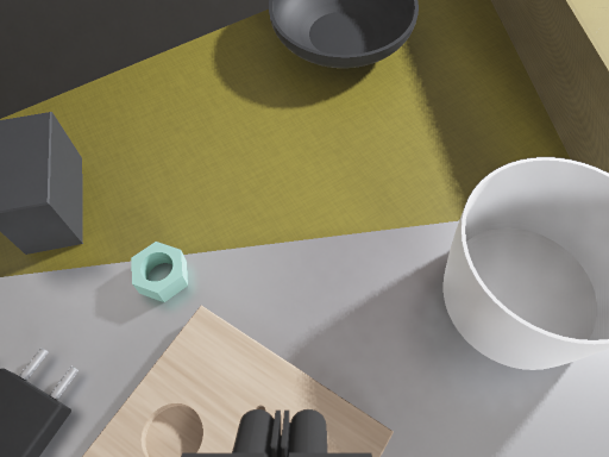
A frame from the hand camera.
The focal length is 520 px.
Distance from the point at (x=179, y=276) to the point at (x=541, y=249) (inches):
7.6 inches
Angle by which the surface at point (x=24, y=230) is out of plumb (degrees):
0°
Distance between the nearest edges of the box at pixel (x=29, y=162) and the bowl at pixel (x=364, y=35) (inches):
5.7 inches
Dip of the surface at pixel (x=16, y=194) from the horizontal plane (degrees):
0°
